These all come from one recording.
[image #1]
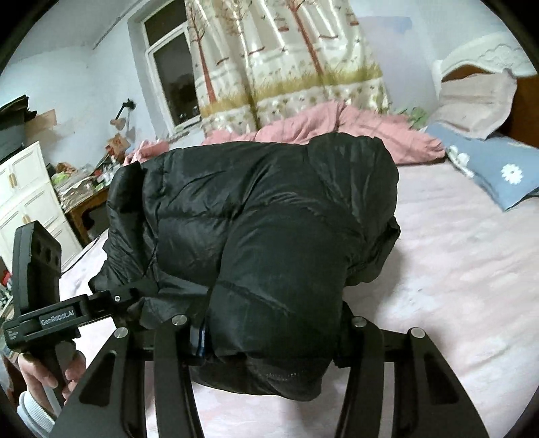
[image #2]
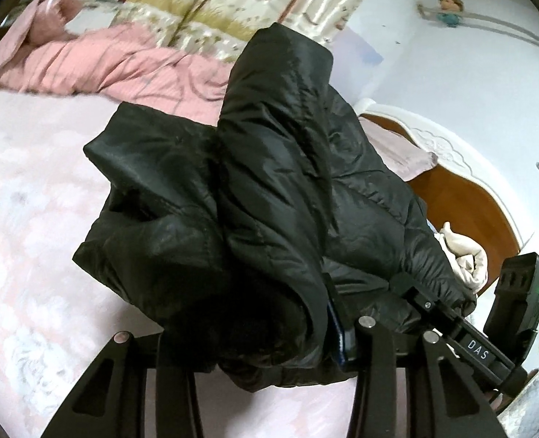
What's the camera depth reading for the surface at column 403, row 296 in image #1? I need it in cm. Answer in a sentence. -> In camera coordinates, the surface at column 403, row 296 in image #1 has a depth of 19.6cm.
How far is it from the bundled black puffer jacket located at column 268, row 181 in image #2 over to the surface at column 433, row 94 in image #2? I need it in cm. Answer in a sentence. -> The straight-line distance between the bundled black puffer jacket located at column 268, row 181 in image #2 and the surface at column 433, row 94 in image #2 is 152.7cm.
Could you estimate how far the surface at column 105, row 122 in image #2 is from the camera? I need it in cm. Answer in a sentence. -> The estimated depth of the surface at column 105, row 122 in image #2 from the camera is 34.5cm.
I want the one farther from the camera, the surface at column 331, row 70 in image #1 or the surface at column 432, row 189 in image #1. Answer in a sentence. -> In terms of distance to the camera, between the surface at column 331, row 70 in image #1 and the surface at column 432, row 189 in image #1 the larger belongs to the surface at column 331, row 70 in image #1.
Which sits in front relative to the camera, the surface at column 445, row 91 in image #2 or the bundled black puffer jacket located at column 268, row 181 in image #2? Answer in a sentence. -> Depth-wise, of the surface at column 445, row 91 in image #2 and the bundled black puffer jacket located at column 268, row 181 in image #2, the nearer is the bundled black puffer jacket located at column 268, row 181 in image #2.
